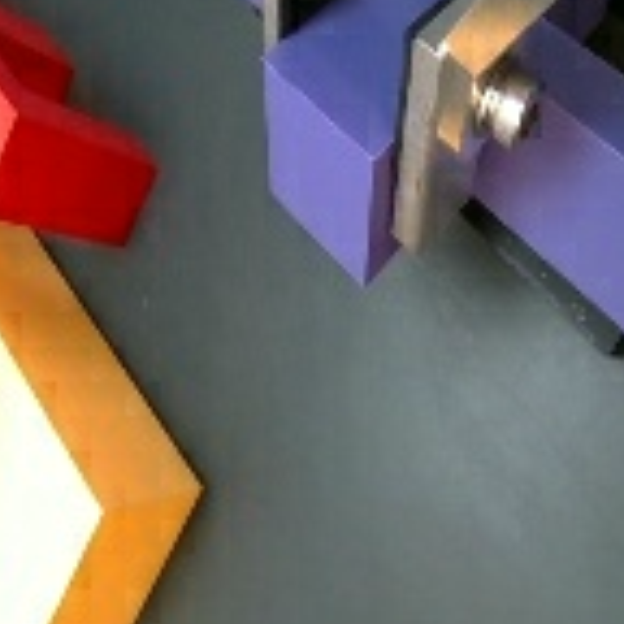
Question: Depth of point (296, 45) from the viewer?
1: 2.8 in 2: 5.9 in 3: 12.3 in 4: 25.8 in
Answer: 2

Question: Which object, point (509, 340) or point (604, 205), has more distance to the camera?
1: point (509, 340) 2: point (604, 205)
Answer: 1

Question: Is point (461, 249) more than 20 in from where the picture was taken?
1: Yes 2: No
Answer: 2

